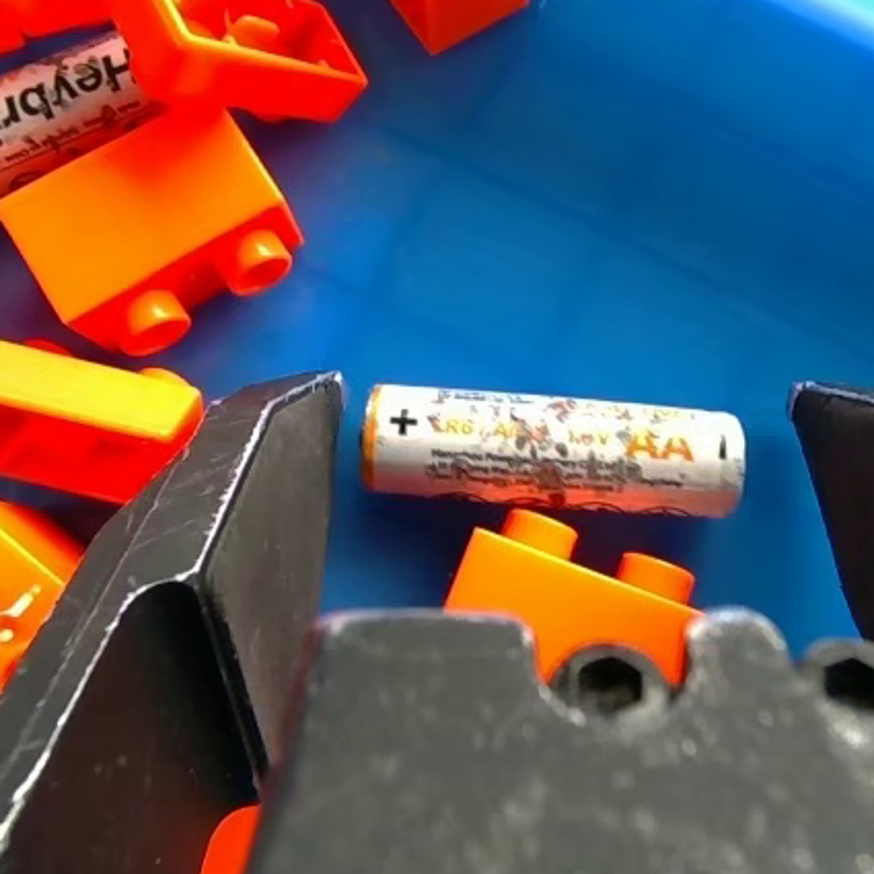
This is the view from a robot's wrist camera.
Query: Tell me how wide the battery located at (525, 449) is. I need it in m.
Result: 0.015 m
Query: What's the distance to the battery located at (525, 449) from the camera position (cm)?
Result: 10.4 cm
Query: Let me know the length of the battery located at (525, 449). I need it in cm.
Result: 4.9 cm
